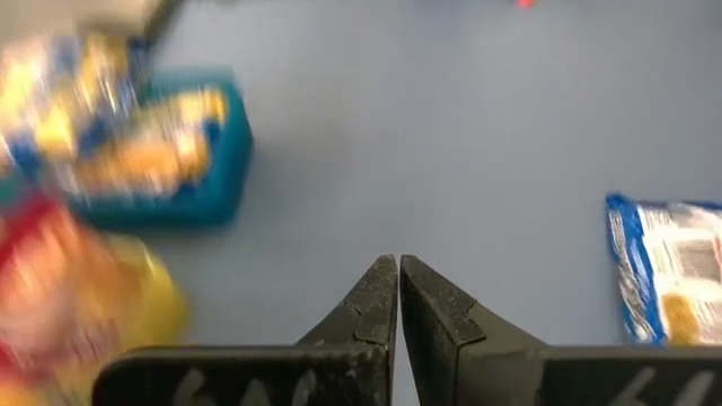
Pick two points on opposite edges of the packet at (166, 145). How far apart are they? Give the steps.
Real size ≈ 12.3 cm
Edges: (76, 195), (225, 114)
Apparent size = √((225 − 76)² + (195 − 114)²) = 170 px
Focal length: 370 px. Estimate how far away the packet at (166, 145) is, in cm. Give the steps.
Depth = focal length × real size / apparent size = 370 × 12.3 / 170 = 26.8 cm
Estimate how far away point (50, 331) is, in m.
0.163
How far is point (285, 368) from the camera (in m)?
0.035
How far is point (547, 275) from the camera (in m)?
0.261
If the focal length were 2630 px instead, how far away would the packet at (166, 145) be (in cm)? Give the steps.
Depth = focal length × real size / apparent size = 2630 × 12.3 / 170 = 190.3 cm
